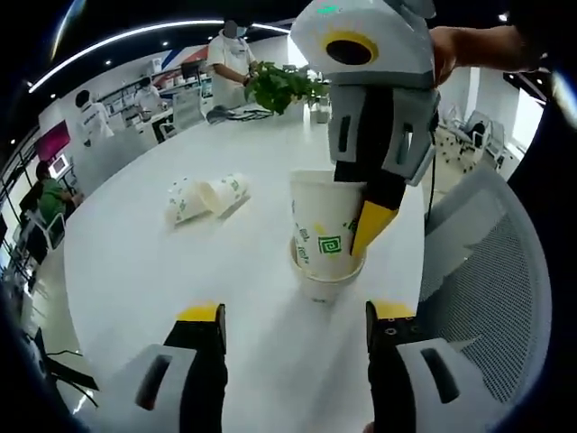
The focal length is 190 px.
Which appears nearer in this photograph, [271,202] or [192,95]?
[271,202]

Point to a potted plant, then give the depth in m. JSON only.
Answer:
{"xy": [279, 87], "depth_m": 0.625}

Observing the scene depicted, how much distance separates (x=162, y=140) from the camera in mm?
2147

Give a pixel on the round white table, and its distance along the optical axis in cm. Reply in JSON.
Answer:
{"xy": [136, 262], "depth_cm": 27.8}

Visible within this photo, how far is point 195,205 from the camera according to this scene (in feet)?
1.10

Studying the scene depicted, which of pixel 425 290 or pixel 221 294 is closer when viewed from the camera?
pixel 221 294

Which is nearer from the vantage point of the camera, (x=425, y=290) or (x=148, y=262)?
(x=148, y=262)

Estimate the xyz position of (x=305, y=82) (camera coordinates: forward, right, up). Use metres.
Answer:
(0.649, 0.049, 0.557)

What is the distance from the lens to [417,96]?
0.08 m

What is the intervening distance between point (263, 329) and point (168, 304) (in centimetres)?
15.6

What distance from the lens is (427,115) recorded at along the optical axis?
81 mm

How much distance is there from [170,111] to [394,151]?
3270 millimetres

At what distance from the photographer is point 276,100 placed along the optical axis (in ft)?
2.32

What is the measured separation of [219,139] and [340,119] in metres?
0.72

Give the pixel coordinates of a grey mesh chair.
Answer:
(491,271)

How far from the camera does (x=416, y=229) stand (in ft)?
1.04

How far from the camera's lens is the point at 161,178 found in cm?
51.0

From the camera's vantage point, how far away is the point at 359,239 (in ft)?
0.44

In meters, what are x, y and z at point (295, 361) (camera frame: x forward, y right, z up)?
(0.179, 0.002, -0.169)

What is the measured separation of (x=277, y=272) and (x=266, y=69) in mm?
825
